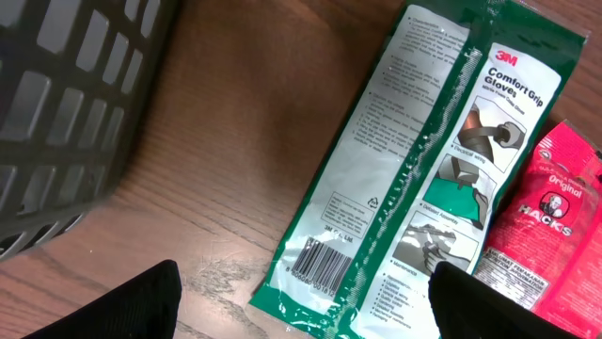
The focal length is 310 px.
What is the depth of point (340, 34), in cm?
23.6
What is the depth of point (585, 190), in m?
0.215
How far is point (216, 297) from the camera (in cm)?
23.2
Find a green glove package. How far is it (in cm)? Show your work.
Pixel: (475, 65)
Opposite edges: (341, 129), (494, 209)
Size in the image = sqrt((494 - 341)^2 + (209 - 129)^2) = 173 px
Real size ≈ 12.8 cm
Distance = focal length * real size / size in the image = 310 * 12.8 / 173 = 22.9 cm
